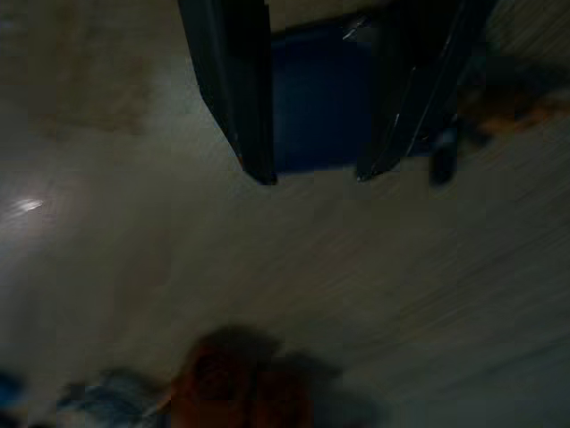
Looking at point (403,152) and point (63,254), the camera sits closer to point (403,152).
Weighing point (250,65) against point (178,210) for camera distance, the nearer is point (250,65).
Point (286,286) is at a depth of 11.1 inches.
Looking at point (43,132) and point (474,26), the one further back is point (43,132).
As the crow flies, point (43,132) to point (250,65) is 8.1 inches.
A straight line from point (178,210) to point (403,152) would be 7.4 inches long.
